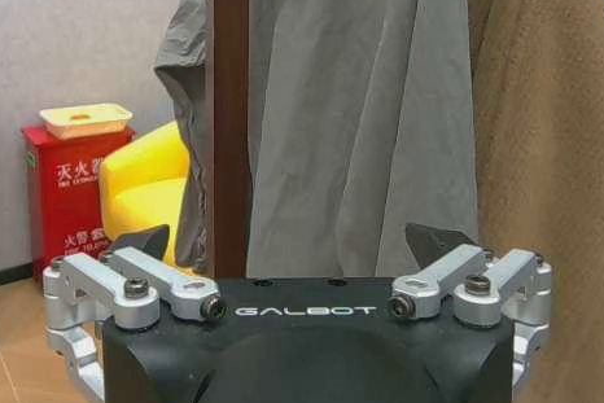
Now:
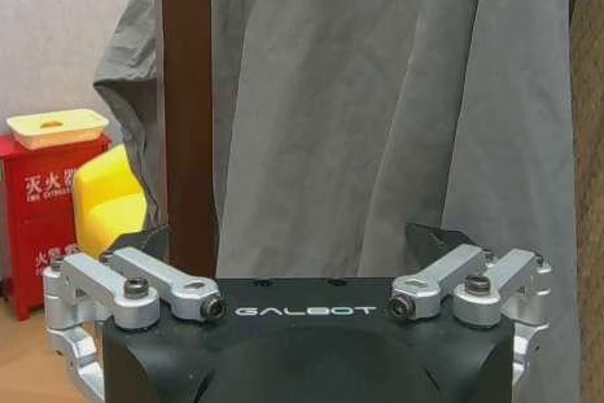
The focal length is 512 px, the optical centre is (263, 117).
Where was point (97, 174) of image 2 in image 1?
[122, 163]
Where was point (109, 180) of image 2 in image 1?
[134, 168]
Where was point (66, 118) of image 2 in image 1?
[94, 111]
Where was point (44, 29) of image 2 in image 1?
[74, 29]
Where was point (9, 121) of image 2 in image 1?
[43, 113]
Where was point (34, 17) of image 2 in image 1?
[65, 18]
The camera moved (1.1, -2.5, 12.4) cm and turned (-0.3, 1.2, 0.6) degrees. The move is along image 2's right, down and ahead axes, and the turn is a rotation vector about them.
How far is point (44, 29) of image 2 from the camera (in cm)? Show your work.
Match in image 1: (74, 29)
Lens distortion: small
With the camera's turn undone = (74, 29) rotated by (0.3, -1.2, -0.6) degrees = (61, 28)
Parallax in x = 61 - 44 = 17 px
Pixels from centre = 61 - 263 = -202 px
Depth = (focal length · move right - pixels from centre · move ahead) / parallax = (512 · 1.1 - (-202) · 12.4) / 17 = (563.2 - (-2504.8)) / 17 = 3068 / 17 = 180.5 cm
